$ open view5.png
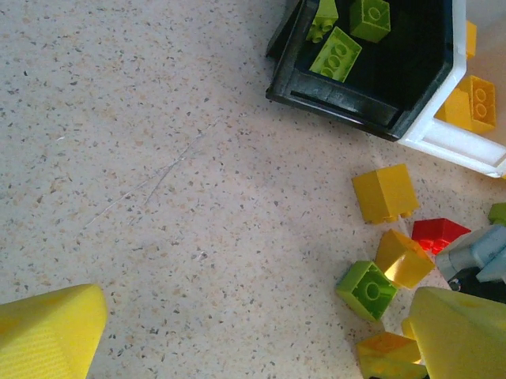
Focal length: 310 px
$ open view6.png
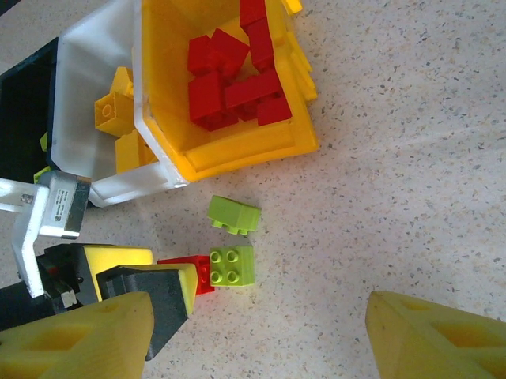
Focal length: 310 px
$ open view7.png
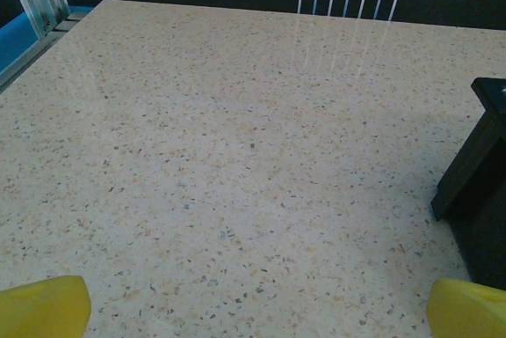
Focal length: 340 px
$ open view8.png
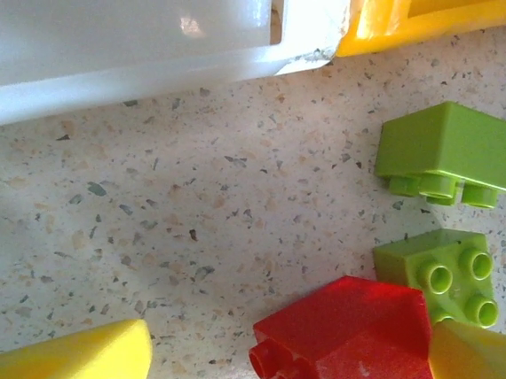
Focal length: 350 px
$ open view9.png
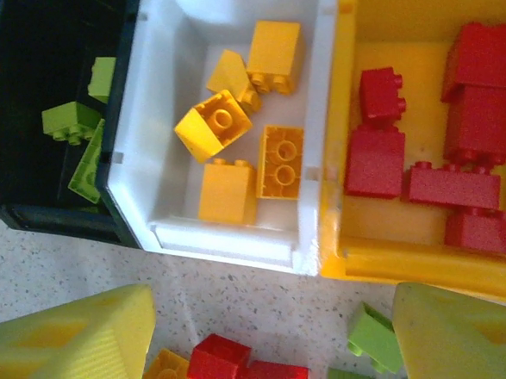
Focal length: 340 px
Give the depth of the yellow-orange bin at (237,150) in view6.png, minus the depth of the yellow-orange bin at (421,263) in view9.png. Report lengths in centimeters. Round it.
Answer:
6 cm.
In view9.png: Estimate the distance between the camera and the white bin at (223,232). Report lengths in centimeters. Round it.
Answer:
21 cm.
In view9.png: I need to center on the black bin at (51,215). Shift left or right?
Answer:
Left.
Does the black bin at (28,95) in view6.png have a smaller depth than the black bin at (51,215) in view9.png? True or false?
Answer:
False.
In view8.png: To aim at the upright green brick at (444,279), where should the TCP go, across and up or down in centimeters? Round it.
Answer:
Right: 5 cm, then up: 1 cm.
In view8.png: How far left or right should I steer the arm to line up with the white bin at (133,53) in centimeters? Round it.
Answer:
Left: 3 cm.
